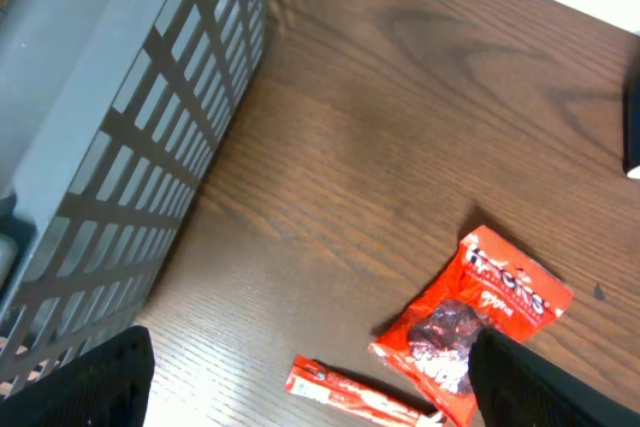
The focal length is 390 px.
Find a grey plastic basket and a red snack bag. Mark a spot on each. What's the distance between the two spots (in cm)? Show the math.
Grey plastic basket: pixel (82, 126), depth ≈ 11.9 cm
Red snack bag: pixel (493, 290), depth ≈ 34.6 cm
Offset across the image ≈ 25.3 cm
Depth offset = 34.6 - 11.9 = 22.7 cm
Distance = √(offset across the image² + depth offset²) = √(25.3² + 22.7²) = 34.0 cm
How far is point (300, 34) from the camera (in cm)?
40.4
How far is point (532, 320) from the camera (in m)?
0.343
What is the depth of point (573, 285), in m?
0.381
